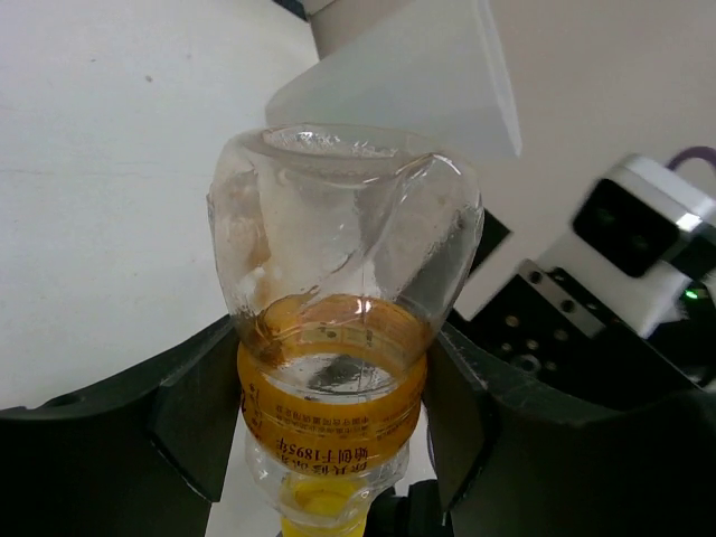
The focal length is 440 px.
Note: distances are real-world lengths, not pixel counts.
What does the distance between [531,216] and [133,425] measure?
2.350 feet

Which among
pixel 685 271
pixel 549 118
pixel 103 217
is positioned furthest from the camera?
pixel 549 118

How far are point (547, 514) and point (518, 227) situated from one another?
2.313 ft

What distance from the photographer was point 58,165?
32.9 centimetres

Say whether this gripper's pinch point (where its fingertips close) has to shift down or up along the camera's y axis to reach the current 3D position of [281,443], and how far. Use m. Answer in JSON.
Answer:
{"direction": "down", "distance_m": 0.029}

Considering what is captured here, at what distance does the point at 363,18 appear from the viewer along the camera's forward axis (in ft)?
2.532

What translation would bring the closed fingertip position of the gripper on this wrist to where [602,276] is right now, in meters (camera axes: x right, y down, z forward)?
(0.127, -0.015, 0.059)

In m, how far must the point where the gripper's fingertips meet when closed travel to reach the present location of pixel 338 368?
0.036

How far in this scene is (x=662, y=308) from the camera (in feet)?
0.638

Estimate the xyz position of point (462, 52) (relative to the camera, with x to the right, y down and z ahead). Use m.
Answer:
(0.115, -0.225, 0.444)

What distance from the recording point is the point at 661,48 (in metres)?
0.589

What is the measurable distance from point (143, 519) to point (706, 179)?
0.742 metres

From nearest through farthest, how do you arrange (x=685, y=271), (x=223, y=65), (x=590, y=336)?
(x=685, y=271), (x=590, y=336), (x=223, y=65)

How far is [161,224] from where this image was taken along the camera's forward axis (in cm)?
40.4

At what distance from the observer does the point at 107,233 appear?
355 mm

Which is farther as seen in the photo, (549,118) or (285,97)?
(549,118)

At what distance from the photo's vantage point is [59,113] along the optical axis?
0.338 meters

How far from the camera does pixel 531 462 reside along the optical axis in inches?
2.29

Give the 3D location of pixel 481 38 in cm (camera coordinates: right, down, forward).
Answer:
(13.3, -23.5, 43.8)

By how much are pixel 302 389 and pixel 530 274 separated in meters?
0.161

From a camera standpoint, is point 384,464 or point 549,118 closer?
point 384,464

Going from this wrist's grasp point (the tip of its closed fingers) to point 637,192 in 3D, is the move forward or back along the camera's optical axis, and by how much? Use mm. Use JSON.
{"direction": "forward", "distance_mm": 40}

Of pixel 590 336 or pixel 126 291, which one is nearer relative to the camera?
pixel 590 336

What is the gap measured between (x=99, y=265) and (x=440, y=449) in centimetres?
32.1

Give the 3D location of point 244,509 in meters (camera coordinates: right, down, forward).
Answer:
(-0.102, 0.229, 0.421)

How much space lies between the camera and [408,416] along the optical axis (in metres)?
0.124

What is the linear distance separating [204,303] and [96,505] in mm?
380
